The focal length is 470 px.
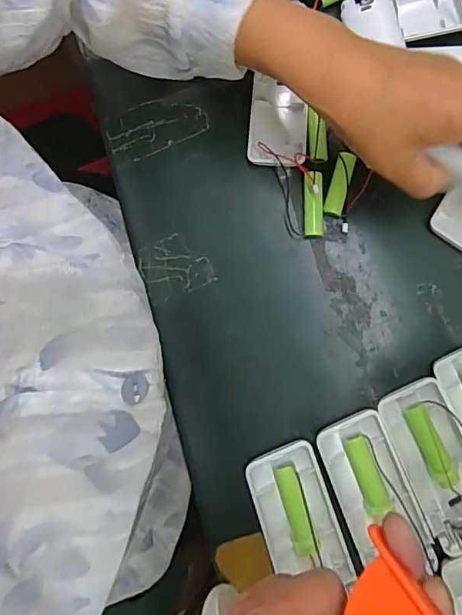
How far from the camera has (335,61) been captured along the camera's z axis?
223 millimetres

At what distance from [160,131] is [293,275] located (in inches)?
6.26

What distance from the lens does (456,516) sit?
344mm

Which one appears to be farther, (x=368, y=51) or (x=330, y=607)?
(x=330, y=607)

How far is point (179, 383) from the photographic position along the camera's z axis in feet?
1.197

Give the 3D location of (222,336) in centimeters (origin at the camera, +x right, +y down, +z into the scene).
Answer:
(-0.2, 1.1, 36.5)

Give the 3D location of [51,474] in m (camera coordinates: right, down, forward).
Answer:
(-0.075, 0.063, 0.257)

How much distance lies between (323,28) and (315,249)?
0.563 feet

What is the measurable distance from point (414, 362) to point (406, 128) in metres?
0.180

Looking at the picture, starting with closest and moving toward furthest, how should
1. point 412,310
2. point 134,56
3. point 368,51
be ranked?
point 368,51, point 134,56, point 412,310

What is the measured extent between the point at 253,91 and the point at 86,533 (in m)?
0.289

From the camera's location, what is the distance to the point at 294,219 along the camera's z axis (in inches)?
14.18

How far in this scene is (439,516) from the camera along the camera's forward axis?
0.344 m

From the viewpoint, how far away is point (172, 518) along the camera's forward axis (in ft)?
1.466

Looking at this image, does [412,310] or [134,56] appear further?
[412,310]

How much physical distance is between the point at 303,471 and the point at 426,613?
138 mm

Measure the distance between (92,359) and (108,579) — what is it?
0.096 metres

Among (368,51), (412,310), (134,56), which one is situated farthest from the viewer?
(412,310)

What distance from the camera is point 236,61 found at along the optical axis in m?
0.257

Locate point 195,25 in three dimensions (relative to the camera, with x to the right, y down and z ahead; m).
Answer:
(-0.020, -0.158, 0.235)

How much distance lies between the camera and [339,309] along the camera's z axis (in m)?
0.357

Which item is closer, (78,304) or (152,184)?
(78,304)

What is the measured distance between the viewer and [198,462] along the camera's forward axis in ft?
1.188
